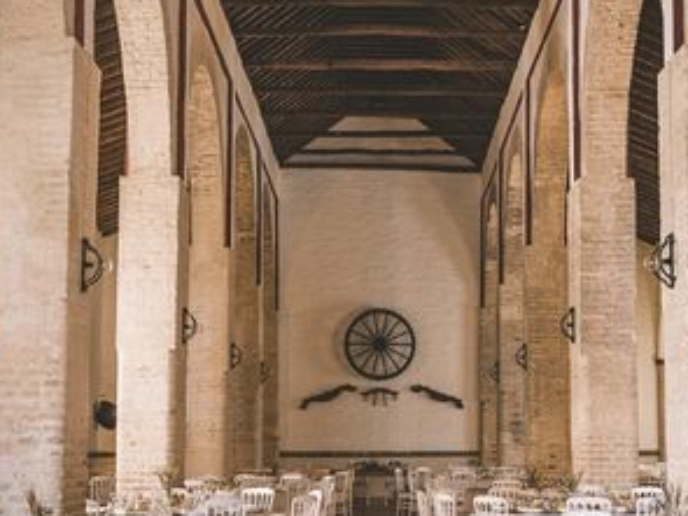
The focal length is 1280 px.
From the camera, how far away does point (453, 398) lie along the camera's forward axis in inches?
895

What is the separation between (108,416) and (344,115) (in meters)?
6.55

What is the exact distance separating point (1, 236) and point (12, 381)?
0.91 metres

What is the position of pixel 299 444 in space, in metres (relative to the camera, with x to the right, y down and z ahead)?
(-0.78, 3.33, 22.83)

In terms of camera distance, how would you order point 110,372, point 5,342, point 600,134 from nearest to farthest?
point 5,342, point 600,134, point 110,372

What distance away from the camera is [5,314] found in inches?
316

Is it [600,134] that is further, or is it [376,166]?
[376,166]

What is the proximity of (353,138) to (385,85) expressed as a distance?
2767 mm

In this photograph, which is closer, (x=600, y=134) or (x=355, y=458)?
(x=600, y=134)

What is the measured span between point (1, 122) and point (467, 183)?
52.2 ft

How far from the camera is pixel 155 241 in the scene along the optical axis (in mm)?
11908

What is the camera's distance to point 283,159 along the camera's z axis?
23.4 metres

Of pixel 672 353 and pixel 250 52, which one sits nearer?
pixel 672 353

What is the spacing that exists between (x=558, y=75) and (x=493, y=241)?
8.02 meters

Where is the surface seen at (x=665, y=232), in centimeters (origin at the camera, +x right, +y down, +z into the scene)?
(219, -18, 861)

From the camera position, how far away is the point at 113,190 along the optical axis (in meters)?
21.1

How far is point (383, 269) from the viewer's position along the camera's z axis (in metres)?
23.2

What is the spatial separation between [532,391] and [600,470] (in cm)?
388

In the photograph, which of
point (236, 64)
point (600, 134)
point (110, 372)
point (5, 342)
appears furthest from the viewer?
point (110, 372)

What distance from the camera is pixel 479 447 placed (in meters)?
22.5

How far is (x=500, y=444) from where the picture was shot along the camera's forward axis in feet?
64.4

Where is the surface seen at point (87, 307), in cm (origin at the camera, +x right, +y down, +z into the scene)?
(-173, 33, 881)

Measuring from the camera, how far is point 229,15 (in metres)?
16.4
